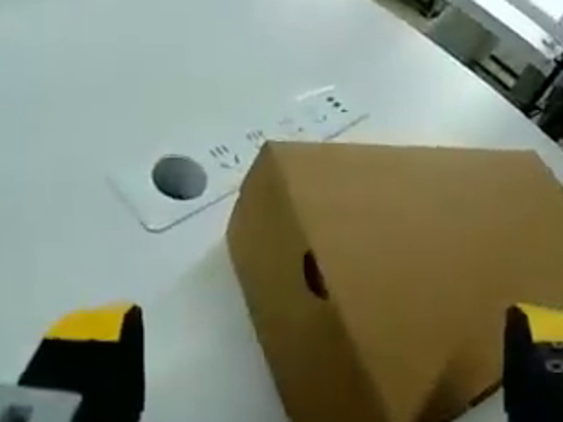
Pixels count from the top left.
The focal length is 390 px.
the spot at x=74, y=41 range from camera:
0.320 metres
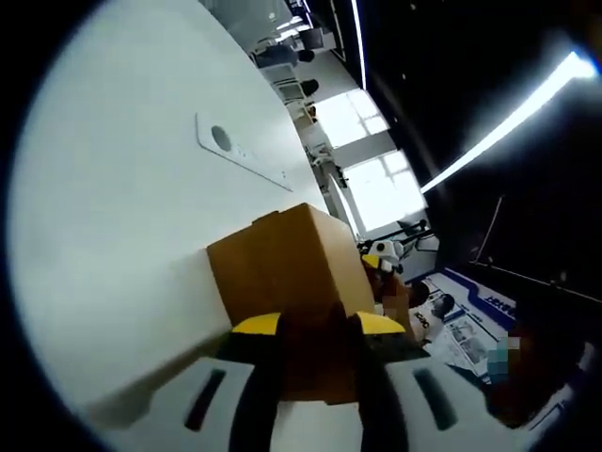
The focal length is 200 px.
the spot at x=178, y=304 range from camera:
0.113 metres
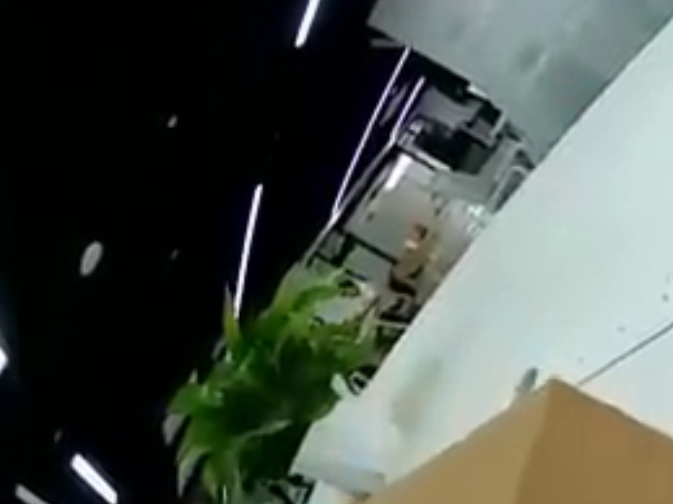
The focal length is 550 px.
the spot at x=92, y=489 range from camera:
3.858 metres
